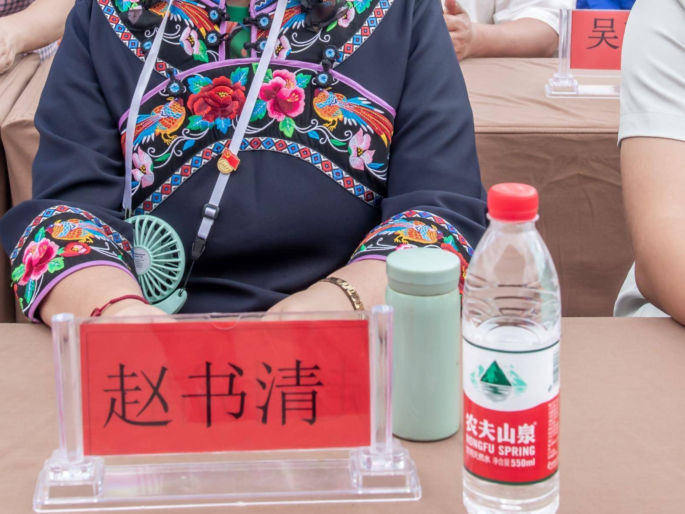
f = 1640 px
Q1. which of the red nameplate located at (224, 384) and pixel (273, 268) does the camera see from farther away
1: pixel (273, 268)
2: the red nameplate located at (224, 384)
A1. 1

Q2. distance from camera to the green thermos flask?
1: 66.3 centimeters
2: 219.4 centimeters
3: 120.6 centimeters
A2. 3

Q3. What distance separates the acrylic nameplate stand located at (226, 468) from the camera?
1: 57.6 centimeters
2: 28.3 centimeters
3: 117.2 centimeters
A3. 3

